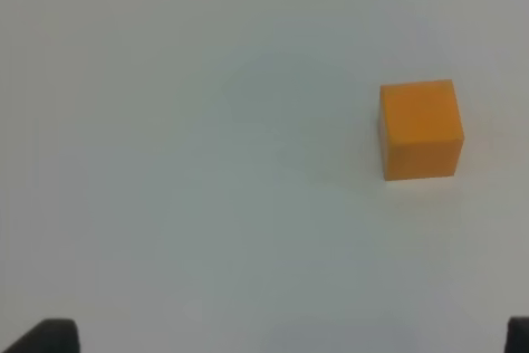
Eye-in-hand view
> width of the small matte orange cube (cm)?
4
> Guess how far the small matte orange cube is from the lens. In cm, please.
36
